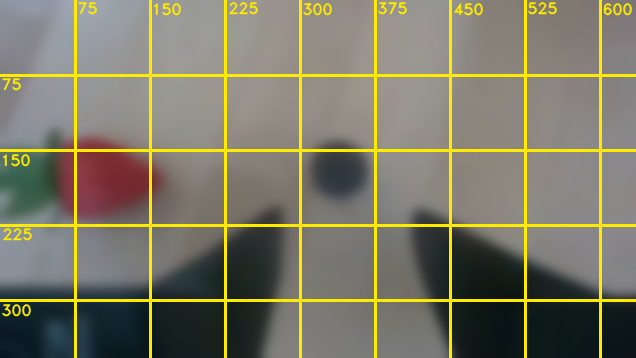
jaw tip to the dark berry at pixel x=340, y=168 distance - 0.025 m
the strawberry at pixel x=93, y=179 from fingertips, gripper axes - 0.089 m left; 0.015 m up; 0.010 m forward
